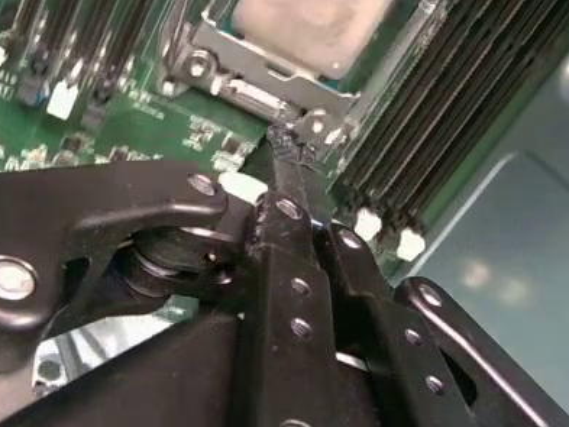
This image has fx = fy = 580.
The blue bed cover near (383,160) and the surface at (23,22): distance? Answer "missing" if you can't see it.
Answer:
missing
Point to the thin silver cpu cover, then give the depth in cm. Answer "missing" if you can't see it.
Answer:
(212,47), 18.1 centimetres
